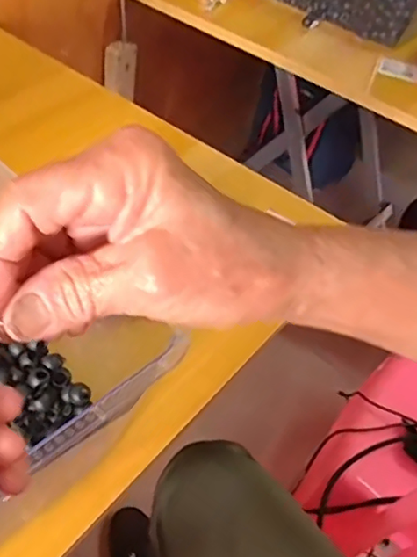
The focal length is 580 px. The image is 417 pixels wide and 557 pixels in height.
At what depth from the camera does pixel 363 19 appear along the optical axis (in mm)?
946

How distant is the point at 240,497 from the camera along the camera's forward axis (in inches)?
18.74

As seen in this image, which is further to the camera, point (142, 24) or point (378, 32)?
point (142, 24)

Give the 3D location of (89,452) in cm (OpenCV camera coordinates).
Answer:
(-8.5, 12.5, 39.3)

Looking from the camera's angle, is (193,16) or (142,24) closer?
(193,16)

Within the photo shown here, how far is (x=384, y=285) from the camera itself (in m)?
0.239

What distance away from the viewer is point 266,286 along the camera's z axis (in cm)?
21.2

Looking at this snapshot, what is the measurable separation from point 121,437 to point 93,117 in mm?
459

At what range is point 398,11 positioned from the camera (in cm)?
91.4

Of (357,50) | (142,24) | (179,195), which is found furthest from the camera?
(142,24)

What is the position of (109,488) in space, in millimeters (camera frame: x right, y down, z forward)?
(-71, 149, 388)

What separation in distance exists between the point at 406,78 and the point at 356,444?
520 mm

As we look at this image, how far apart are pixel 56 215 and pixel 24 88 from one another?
25.04 inches

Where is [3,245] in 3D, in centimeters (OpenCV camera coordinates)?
(-6.9, -1.0, 18.6)

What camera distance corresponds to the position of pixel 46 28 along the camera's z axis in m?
0.922

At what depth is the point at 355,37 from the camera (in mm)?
959

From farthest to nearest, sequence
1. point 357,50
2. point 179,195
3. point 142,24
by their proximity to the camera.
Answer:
point 142,24 > point 357,50 > point 179,195

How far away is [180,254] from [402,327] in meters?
0.115

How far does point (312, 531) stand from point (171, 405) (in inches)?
6.90

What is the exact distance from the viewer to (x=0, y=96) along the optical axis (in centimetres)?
74.4

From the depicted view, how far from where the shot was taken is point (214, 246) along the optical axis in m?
0.201

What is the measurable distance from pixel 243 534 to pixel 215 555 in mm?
29
